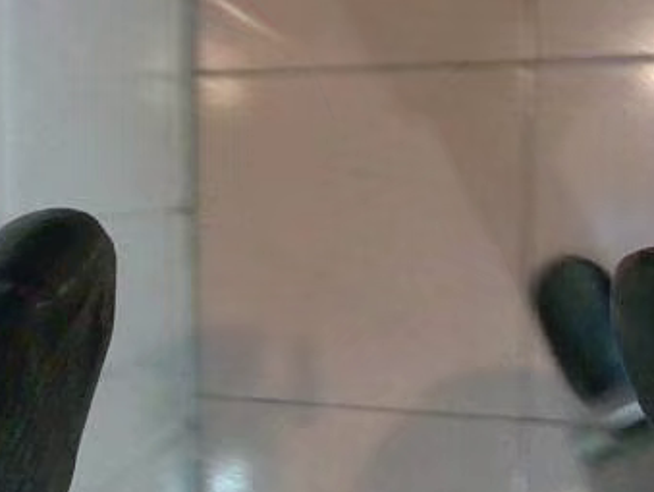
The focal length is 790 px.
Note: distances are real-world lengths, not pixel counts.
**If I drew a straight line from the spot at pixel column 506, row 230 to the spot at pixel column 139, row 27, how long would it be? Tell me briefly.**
Approximately 35 centimetres.

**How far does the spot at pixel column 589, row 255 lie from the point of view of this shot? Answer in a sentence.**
That's 62 centimetres.

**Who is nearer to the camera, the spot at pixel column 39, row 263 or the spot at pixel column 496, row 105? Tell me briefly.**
the spot at pixel column 39, row 263

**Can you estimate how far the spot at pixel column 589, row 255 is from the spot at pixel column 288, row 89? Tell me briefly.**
28 centimetres or so.

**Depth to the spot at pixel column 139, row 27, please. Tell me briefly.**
About 65 centimetres from the camera.

